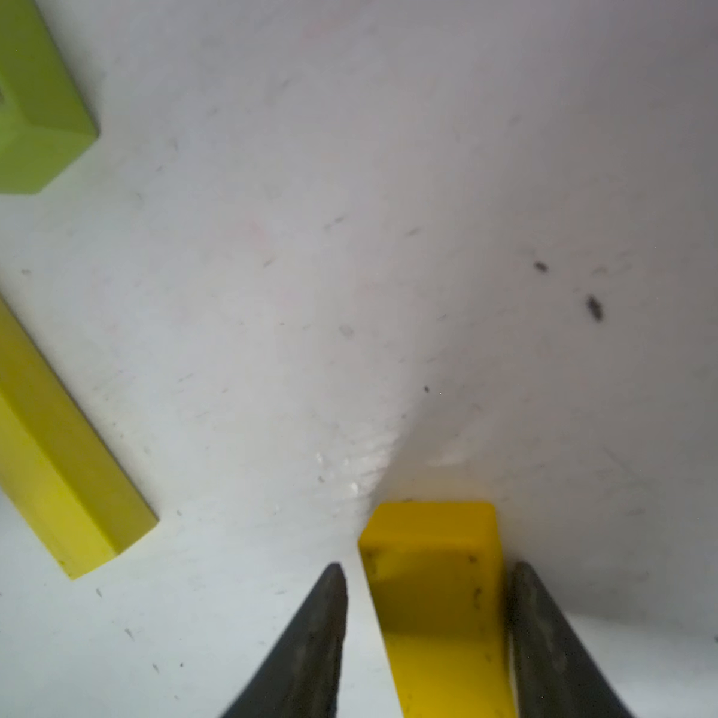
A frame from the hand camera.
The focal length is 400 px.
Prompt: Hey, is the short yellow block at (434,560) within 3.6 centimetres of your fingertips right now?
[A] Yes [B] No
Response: [A] Yes

